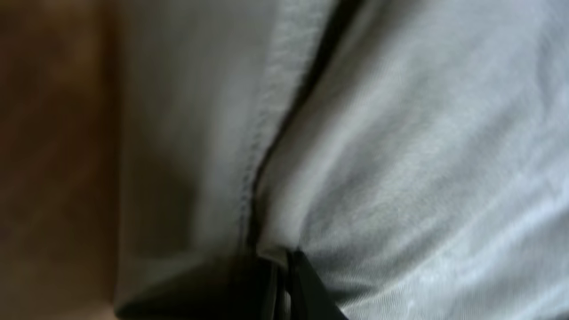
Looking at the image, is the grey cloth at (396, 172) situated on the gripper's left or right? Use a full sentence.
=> With respect to the fingers, the grey cloth at (396, 172) is located on the right.
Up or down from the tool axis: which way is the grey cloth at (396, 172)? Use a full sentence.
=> For pointing at the grey cloth at (396, 172), the required vertical shift in gripper coordinates is up.
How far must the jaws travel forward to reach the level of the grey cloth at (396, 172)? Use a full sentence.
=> Only counting the approach direction, the grey cloth at (396, 172) is forward of the fingertip plane by 0.022 meters.
